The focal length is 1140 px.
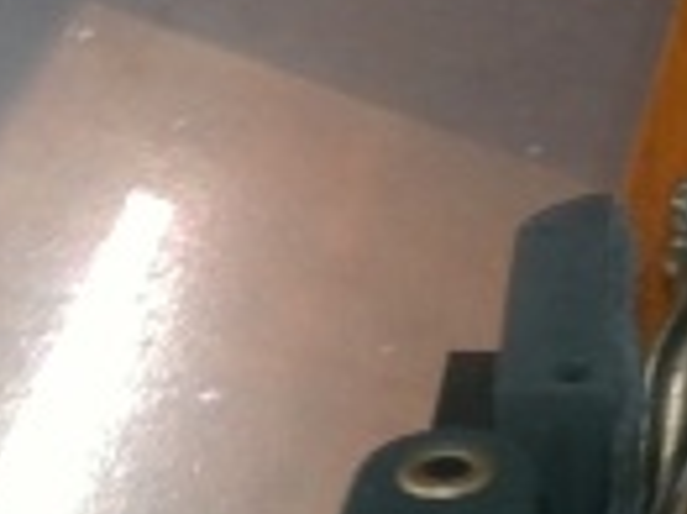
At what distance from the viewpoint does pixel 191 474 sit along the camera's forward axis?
15.8 cm

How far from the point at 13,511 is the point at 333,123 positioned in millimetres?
78

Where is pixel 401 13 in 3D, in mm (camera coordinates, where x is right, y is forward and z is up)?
(11, 205, 44)

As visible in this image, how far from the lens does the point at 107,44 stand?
197 millimetres

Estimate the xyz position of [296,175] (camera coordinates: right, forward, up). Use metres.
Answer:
(-0.007, 0.187, 0.013)

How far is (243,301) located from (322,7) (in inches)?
2.33

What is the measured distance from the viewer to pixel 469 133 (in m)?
0.193

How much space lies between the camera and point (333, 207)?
0.606ft

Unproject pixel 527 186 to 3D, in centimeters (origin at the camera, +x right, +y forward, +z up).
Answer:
(3.1, 18.9, 1.2)

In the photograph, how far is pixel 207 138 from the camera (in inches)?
7.46

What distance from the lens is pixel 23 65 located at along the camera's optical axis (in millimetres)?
194

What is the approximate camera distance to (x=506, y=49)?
0.203 meters

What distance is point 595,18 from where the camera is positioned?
207 mm

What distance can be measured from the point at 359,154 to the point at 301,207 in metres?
0.014

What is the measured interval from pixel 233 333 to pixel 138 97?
0.045m

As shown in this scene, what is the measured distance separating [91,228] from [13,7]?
1.75 inches

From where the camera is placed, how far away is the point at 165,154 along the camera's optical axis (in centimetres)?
18.8

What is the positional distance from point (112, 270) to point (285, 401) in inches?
1.29
